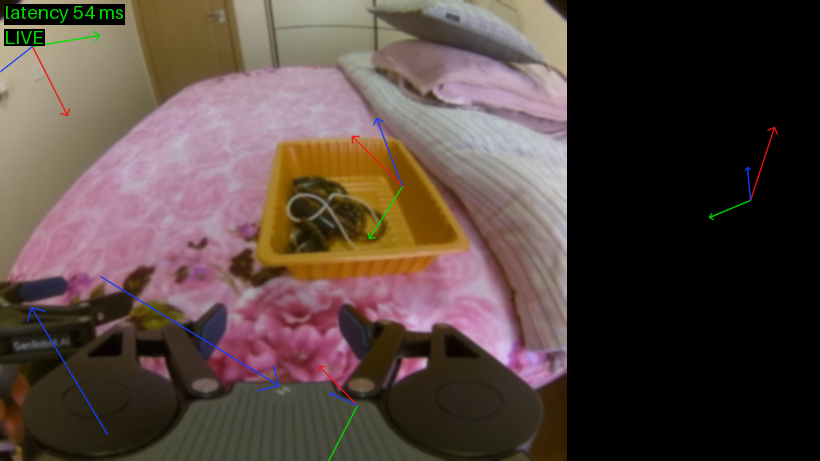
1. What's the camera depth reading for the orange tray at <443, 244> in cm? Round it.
The camera is 22 centimeters from the orange tray at <443, 244>.
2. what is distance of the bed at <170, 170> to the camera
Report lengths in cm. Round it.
52 centimeters or so.
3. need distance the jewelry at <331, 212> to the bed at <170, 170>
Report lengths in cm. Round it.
The distance is about 38 centimeters.
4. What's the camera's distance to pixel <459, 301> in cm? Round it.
About 24 centimeters from the camera.
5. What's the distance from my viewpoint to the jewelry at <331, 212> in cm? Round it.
It's roughly 32 centimeters from the lens.
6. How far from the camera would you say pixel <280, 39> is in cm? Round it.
Its depth is about 171 centimeters.
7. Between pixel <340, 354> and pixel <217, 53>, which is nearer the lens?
Pixel <340, 354> is in front.
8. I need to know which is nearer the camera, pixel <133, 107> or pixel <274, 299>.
Pixel <274, 299> is in front.
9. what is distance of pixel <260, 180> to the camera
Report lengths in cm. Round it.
45 centimeters, roughly.
